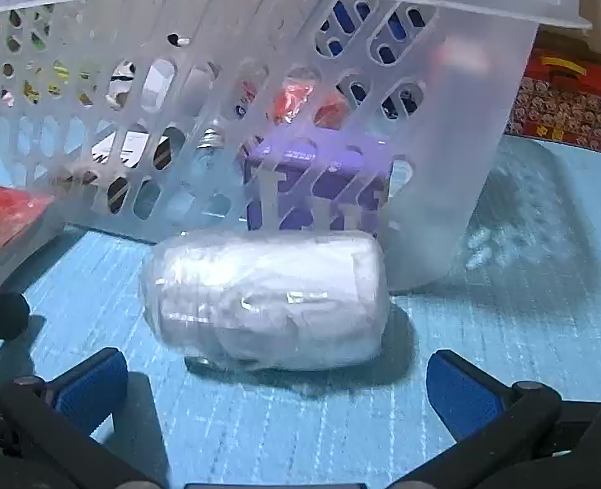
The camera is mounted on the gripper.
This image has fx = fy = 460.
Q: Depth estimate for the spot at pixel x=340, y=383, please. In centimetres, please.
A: 15.0cm.
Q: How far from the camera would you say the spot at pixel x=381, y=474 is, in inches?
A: 4.9in.
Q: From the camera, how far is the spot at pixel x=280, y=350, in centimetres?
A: 13.3cm.
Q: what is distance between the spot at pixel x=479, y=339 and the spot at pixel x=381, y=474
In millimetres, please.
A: 68mm.
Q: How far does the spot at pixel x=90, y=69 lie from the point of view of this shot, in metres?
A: 0.148m.
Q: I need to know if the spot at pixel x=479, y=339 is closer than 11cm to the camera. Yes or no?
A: No.
